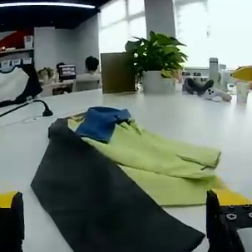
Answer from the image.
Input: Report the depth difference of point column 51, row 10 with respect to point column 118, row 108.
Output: 305.7 cm.
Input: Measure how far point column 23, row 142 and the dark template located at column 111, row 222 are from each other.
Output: 28.7 cm.
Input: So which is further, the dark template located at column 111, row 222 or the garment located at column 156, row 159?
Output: The garment.
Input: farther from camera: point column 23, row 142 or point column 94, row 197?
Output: Point column 23, row 142.
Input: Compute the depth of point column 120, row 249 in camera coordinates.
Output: 11.5 cm.
